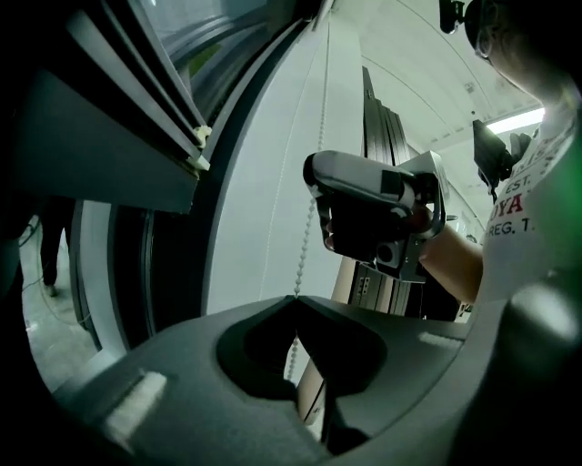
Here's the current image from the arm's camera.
> Depth to point x=214, y=220, please. I need it in mm. Tell me briefly.
It's about 199 mm away.
> From this vantage point, how far off is point x=396, y=123 (mm)? Tell me briefly.
Roughly 488 mm.
> Would point x=186, y=160 be more than 80 mm from the camera in this shot? Answer yes or no.
Yes
> What distance separates point x=249, y=117 from the camera (mm)? Tell me briefly.
The camera is 204 mm from point x=249, y=117.
> Tell me the distance from the viewpoint to point x=419, y=234. I need it in mm. Tell me briefly.
Its depth is about 108 mm.
> From the camera, how far is point x=248, y=218 (mm)? Tell me briefly.
Its depth is about 228 mm.
